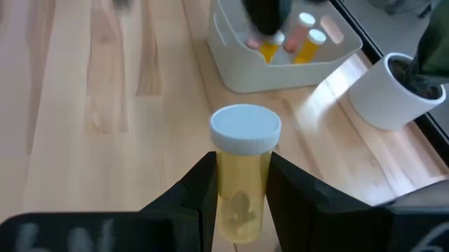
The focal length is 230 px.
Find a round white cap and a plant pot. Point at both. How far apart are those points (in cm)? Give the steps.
Round white cap: pixel (245, 124), depth ≈ 7.9 cm
Plant pot: pixel (389, 106), depth ≈ 31.7 cm
Difference in the image plane ≈ 22.7 cm
Depth difference = 31.7 - 7.9 = 23.8 cm
Straight-line distance = √(difference in the image plane² + depth difference²) = √(22.7² + 23.8²) = 32.9 cm
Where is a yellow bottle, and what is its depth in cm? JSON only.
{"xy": [317, 38], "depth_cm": 32.3}
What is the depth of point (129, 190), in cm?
22.0
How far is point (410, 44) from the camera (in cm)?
237.7
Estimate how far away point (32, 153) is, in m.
0.21
